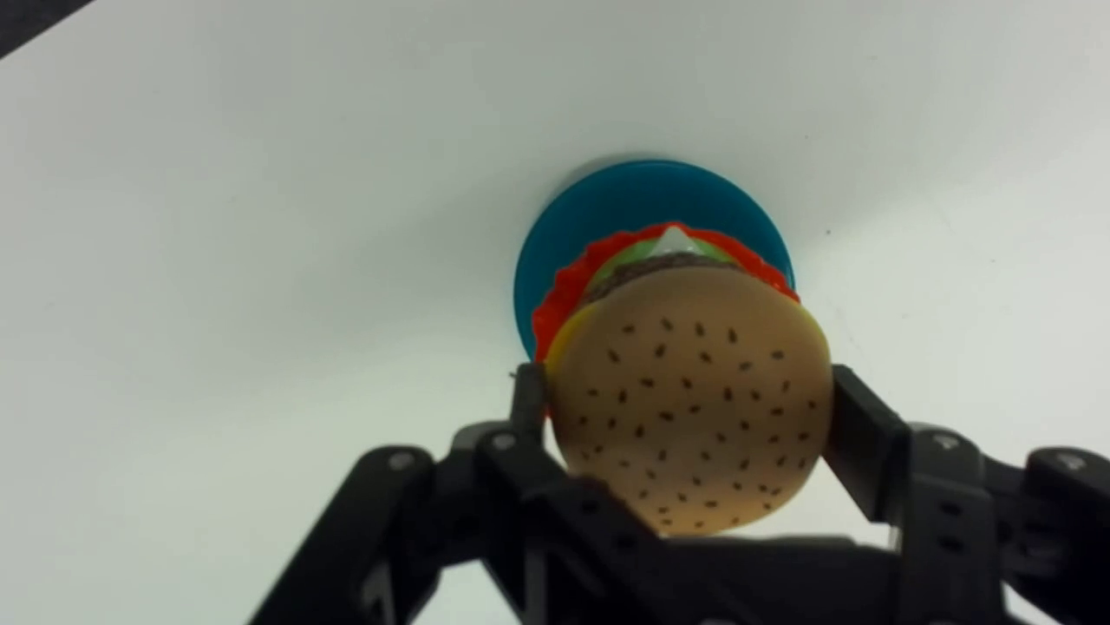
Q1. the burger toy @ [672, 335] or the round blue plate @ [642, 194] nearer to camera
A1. the burger toy

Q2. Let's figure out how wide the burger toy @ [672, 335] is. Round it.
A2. 6 cm

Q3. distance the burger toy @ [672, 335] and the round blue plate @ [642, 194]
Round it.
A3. 9 cm

